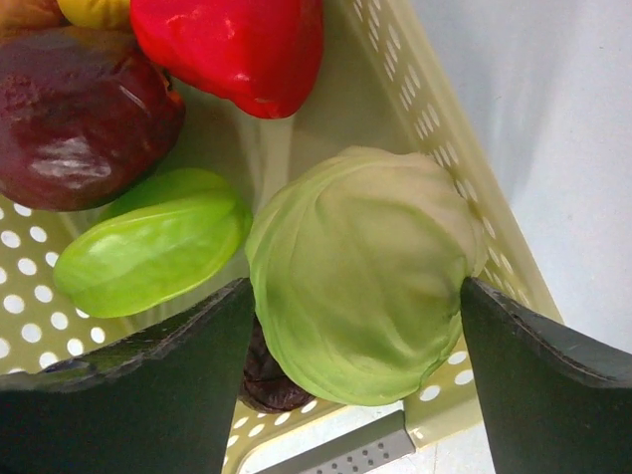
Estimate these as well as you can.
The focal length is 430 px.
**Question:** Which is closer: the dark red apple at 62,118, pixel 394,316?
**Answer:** Pixel 394,316.

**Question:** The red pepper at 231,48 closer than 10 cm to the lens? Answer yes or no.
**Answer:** No.

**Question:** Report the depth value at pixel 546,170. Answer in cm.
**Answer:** 20.5 cm.

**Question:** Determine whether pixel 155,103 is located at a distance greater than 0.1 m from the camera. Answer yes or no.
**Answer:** Yes.

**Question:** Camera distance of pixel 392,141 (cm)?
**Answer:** 21.6 cm.

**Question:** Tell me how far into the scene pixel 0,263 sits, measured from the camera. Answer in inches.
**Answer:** 8.1 in.

